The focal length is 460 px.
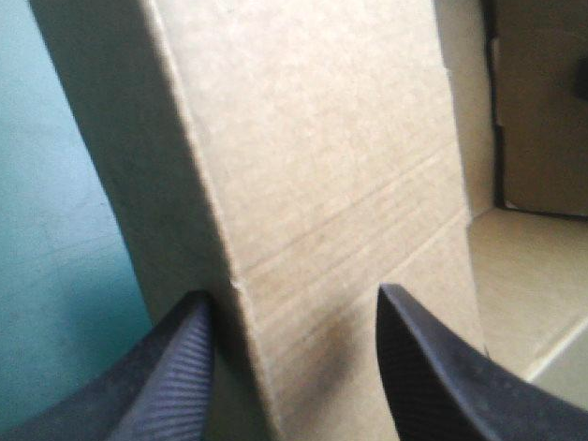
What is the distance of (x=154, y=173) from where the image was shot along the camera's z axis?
0.118 meters

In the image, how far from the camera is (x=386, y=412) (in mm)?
149

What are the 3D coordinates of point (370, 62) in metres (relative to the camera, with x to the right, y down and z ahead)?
(0.023, -0.048, 0.140)

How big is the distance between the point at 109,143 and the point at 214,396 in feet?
0.273

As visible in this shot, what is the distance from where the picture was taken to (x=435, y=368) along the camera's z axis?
8.0 centimetres

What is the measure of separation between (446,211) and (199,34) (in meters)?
0.115

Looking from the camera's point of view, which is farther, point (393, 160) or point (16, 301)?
point (16, 301)

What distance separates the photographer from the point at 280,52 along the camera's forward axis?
11.5cm

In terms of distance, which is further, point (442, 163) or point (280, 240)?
point (442, 163)

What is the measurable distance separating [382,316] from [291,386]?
3.0cm

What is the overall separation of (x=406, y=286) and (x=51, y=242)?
0.275 metres

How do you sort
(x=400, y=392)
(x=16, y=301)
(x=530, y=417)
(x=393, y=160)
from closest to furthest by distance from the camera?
(x=530, y=417), (x=400, y=392), (x=393, y=160), (x=16, y=301)

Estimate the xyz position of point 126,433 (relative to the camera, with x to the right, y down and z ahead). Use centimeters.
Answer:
(-2.2, 2.8, 6.3)

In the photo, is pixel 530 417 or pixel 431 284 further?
pixel 431 284

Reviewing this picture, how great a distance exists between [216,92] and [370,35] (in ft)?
0.204

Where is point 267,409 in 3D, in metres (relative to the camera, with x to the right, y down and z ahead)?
(-0.007, 0.046, 0.117)

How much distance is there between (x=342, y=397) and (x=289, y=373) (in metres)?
0.024

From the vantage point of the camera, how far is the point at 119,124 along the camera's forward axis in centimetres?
12.4

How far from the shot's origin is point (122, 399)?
72mm

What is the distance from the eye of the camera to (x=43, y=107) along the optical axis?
36.4 centimetres

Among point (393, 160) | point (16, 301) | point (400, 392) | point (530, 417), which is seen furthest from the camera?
point (16, 301)

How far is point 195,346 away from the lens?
0.099 m

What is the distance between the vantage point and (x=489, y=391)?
72mm
